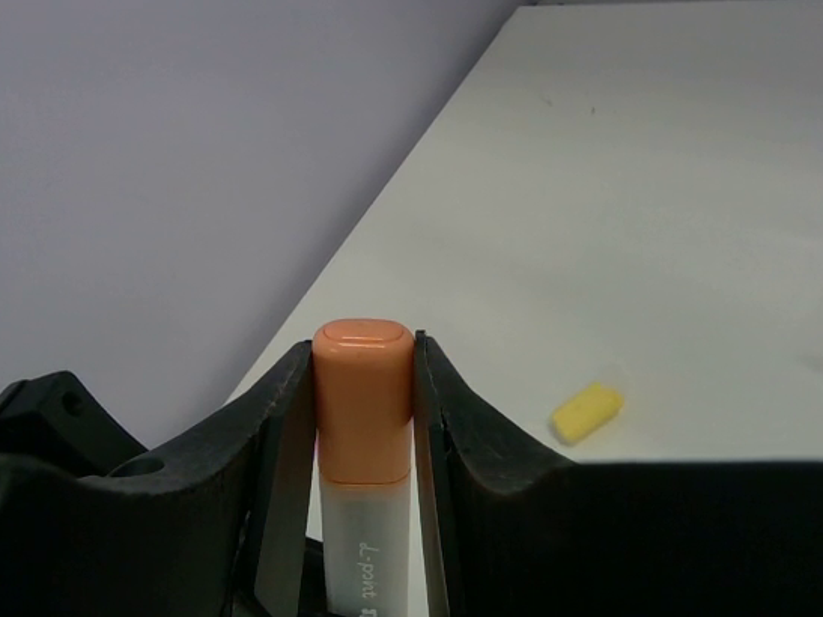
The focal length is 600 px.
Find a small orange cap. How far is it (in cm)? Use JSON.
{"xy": [361, 355], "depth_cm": 13.1}
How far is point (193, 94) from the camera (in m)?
0.513
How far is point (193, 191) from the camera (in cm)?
54.1
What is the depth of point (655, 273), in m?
0.411
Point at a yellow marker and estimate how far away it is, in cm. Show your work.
Location: (592, 408)
Opposite edges: (557, 432), (616, 390)
Apparent size = sqrt((616 - 557)^2 + (432 - 390)^2) = 72 px
Real size ≈ 4.5 cm
Distance from the camera = focal length * real size / apparent size = 600 * 4.5 / 72 = 37.5 cm
